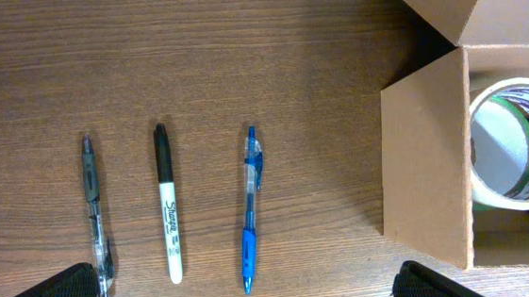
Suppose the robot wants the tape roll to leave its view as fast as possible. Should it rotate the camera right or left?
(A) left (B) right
A
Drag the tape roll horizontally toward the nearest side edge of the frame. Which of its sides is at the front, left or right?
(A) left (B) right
B
